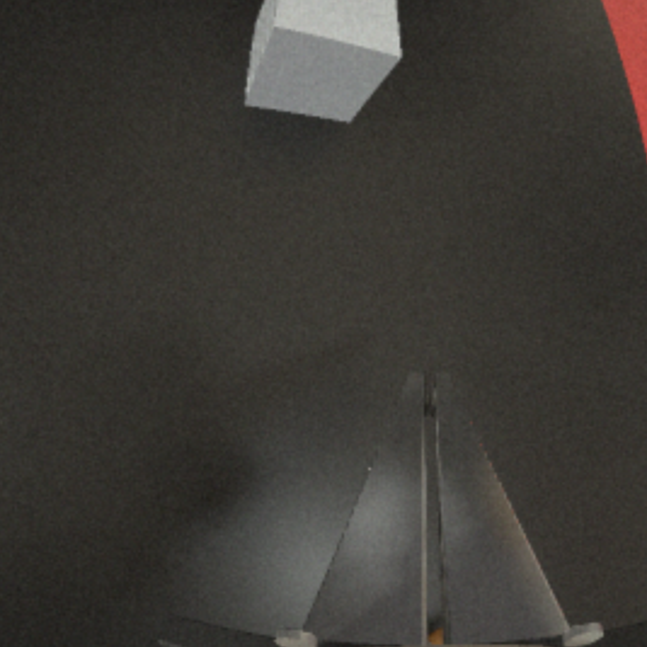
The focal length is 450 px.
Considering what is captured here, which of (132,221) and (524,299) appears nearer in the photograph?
(132,221)

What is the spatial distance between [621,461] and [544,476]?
0.192 feet

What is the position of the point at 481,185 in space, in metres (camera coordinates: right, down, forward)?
(0.066, -0.059, 0.174)

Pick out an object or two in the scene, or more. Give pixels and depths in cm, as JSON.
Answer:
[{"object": "cube", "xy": [323, 37], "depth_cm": 11.0}]

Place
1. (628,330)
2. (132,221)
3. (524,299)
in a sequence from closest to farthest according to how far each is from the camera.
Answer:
1. (132,221)
2. (524,299)
3. (628,330)

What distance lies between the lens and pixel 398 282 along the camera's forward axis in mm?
154

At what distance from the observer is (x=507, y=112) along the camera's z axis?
18.9 cm

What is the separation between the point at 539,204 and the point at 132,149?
173 mm

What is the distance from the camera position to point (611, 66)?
24.4 centimetres

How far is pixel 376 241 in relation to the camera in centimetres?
15.3

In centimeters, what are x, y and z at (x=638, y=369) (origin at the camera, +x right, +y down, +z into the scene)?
(16.5, 2.9, 19.4)

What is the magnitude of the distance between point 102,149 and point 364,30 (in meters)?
0.091

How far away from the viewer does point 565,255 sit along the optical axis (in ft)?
0.610

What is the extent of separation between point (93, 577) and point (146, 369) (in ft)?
0.215

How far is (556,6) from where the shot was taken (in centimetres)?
23.3

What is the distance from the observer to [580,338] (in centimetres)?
18.1

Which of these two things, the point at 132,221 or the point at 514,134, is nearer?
the point at 132,221

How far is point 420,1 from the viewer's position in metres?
0.182
